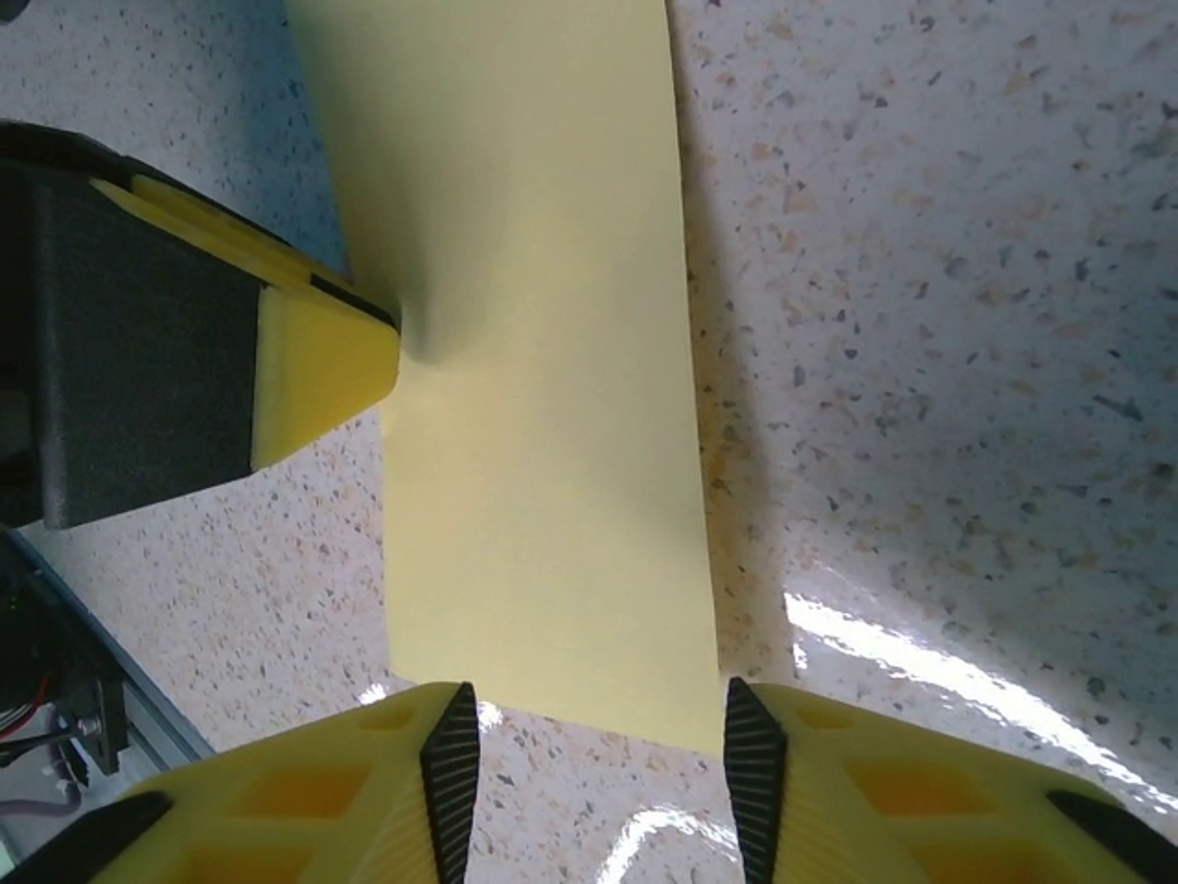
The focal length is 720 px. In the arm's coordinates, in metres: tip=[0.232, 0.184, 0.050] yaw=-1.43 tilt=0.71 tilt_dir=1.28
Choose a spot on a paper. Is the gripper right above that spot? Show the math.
Paper: at (536, 369)
Going straight down, the gripper lands at: (755, 608)
Gap right in the picture ≈ -0.049 m
Gap up in the picture ≈ 0.040 m
Picture right, in the arm's axes = (cos(yaw), sin(yaw)) = (cos(-1.43), sin(-1.43)) = (0.140, -0.990)
Picture up, in the arm's axes = (-sin(yaw), cos(yaw)) = (0.990, 0.140)
Move = gap right * picture right + gap up * picture up = -0.049 * (0.140, -0.990) + 0.040 * (0.990, 0.140) = (0.033, 0.054) m
Goal = tip + move = (0.232, 0.184) + (0.033, 0.054) = (0.265, 0.238) m
Length of the move = sqrt(0.033^2 + 0.054^2) = 0.063 m
Lined up (within 0.02 m)? 0.063 >= 0.02, so no
